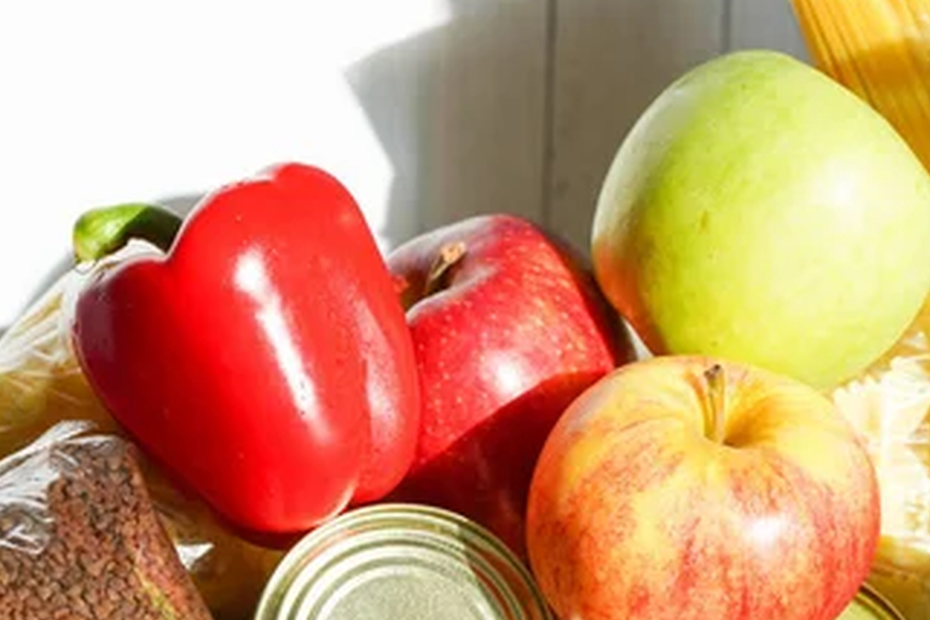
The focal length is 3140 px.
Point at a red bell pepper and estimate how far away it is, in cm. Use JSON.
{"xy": [256, 352], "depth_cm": 73.8}
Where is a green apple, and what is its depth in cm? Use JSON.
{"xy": [766, 221], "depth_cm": 76.6}
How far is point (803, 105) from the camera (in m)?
0.770
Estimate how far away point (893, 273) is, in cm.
77.0
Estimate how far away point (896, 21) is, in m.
0.803
